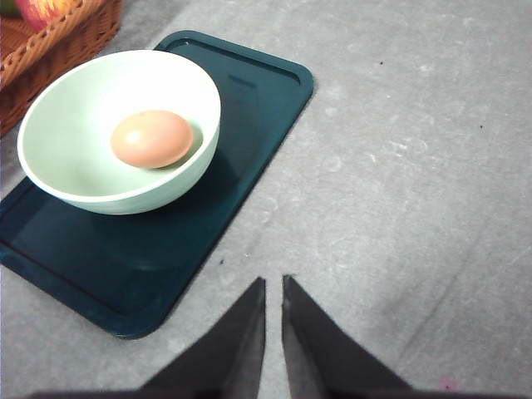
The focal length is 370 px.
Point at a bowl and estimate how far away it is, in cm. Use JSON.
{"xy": [76, 166], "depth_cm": 27.3}
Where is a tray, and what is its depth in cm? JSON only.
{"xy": [250, 109], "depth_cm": 32.8}
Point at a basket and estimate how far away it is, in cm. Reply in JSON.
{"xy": [67, 42], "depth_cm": 32.7}
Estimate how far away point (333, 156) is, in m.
0.30
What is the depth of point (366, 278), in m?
0.25
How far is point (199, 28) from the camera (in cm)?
39.1
